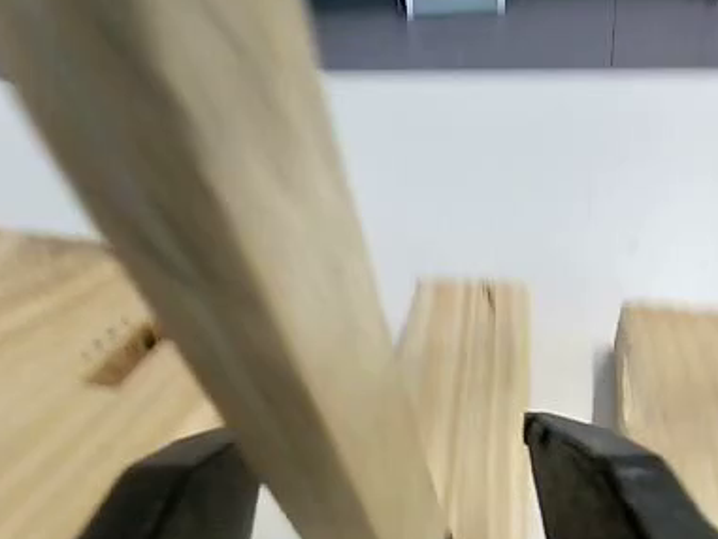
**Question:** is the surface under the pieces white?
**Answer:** yes, it's white

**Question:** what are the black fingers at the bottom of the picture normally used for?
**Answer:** they're used for gripping and holding things.

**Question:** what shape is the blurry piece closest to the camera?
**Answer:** a long, straight bar with flat sides

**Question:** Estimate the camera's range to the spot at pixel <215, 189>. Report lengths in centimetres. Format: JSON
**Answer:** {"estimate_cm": 5.5}

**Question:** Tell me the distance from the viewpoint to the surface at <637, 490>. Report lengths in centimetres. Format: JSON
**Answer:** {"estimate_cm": 6.0}

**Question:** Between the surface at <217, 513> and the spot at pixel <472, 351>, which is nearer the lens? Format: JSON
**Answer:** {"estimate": "surface at <217, 513>"}

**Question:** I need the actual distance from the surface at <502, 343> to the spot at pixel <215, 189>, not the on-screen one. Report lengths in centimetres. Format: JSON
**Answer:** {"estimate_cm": 14.2}

